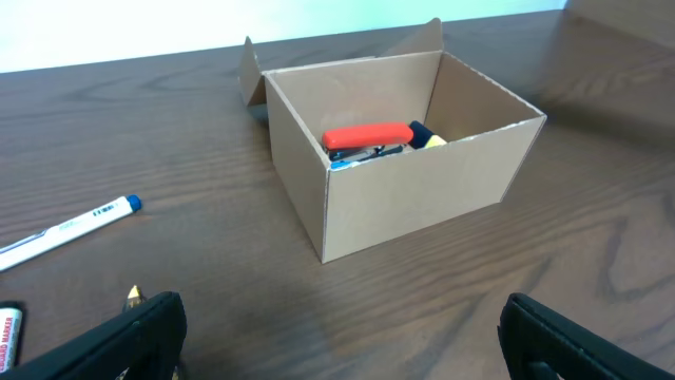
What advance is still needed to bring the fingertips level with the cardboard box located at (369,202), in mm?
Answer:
Estimated 141mm.
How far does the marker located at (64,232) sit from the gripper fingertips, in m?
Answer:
Estimated at 0.273m.
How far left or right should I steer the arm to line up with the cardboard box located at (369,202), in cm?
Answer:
2.1cm right.
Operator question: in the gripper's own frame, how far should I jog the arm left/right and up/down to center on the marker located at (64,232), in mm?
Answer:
It's 214mm left and 74mm down in the gripper's frame.
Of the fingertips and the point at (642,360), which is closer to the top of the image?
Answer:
The fingertips are nearer the top of the image than the point at (642,360).
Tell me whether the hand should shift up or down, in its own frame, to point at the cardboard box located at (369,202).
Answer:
It's down.
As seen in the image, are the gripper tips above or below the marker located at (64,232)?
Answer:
In the image, the gripper tips are below the marker located at (64,232).
